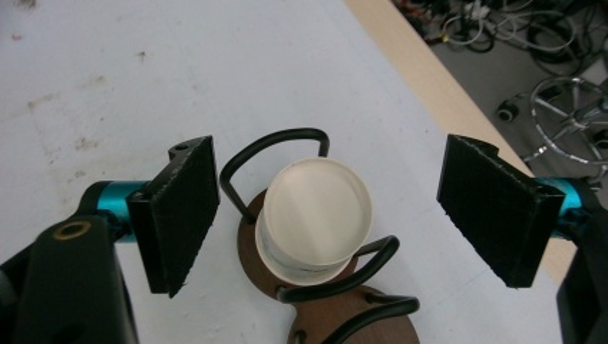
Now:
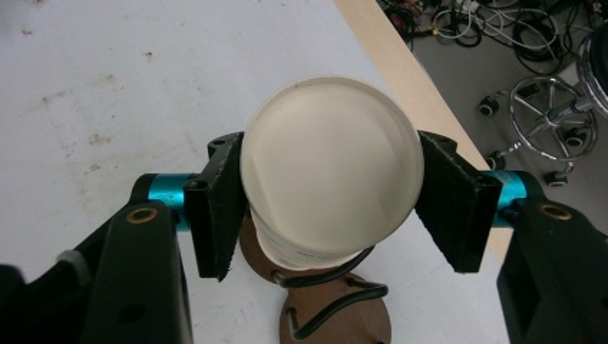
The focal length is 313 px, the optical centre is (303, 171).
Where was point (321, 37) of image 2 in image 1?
[326, 30]
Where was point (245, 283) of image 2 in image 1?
[246, 301]
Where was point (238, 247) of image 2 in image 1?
[236, 260]
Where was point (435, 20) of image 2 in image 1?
[444, 27]
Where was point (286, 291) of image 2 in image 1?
[293, 310]
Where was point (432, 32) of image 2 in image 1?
[442, 39]
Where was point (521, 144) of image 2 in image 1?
[547, 148]
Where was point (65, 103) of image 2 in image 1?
[51, 107]
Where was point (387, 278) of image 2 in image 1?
[414, 292]
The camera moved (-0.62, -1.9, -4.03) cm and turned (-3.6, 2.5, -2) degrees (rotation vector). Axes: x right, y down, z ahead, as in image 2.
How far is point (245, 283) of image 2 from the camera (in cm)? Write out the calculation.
Match in image 1: (246, 301)
Lens distortion: small
With the camera's turn undone = (246, 301) rotated by (3.6, -2.5, 2) degrees = (229, 277)
Disparity in x = 229 − 245 = -16 px
Pixels from centre = 229 − 303 = -74 px
Depth = (focal length × move right − pixels from centre × move ahead) / disparity = (313 × (-0.62) − (-74) × (-4.03)) / (-16) = (-194.06 − 298.22) / (-16) = -492.28 / (-16) = 30.8 cm
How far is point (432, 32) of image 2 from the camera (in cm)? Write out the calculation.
Match in image 1: (442, 39)
Lens distortion: small
With the camera's turn undone = (442, 39) rotated by (3.6, -2.5, 2) degrees = (434, 23)
Disparity in y = 23 − 32 = -9 px, too small to triangulate
Depth ≈ 126.9 cm
